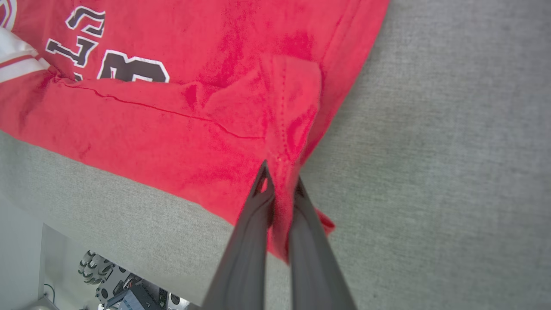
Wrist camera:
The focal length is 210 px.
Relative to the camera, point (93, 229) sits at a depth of 19.9cm.
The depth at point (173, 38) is 15.2cm.
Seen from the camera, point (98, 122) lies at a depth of 17.1cm.
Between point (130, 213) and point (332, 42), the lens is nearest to point (332, 42).
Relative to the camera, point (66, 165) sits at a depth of 20.4cm.
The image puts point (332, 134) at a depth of 12.1cm.
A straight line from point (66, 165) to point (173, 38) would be 17.5cm long.
